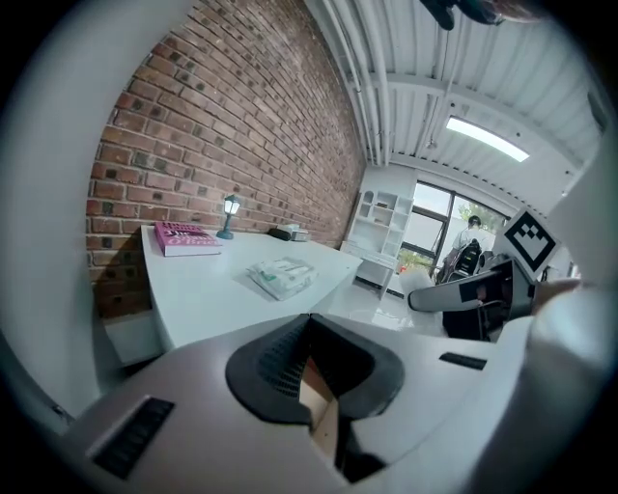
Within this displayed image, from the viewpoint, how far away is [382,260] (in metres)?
2.331

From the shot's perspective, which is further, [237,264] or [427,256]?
[427,256]

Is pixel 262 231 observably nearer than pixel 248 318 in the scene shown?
No

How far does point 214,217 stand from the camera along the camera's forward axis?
2.057 feet

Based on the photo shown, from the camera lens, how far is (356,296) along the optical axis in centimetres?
219.3

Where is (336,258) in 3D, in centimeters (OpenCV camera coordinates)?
(18.3, 9.1, 90.4)

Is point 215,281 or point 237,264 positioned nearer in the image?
point 215,281

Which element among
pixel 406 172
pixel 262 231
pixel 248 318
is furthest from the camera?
pixel 406 172

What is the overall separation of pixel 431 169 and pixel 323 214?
262.1 centimetres

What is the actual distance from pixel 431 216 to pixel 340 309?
109.07 inches

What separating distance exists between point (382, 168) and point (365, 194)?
760 millimetres

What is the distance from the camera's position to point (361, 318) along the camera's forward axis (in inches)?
61.58

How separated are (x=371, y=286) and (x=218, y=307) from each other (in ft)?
10.419

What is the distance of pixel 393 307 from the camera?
81.90 inches

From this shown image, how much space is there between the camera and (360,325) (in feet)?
0.268

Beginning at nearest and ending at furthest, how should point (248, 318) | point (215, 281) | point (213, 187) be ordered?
1. point (248, 318)
2. point (215, 281)
3. point (213, 187)

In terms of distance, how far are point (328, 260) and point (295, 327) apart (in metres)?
0.683

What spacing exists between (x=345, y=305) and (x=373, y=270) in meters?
1.394

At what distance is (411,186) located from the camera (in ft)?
8.147

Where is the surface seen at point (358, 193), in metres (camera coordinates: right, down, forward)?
(1.081, -1.054, 2.900)

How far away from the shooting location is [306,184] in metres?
1.205

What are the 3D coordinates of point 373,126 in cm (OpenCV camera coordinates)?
(93.4, -165.5, 164.9)

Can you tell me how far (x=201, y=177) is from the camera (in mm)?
505
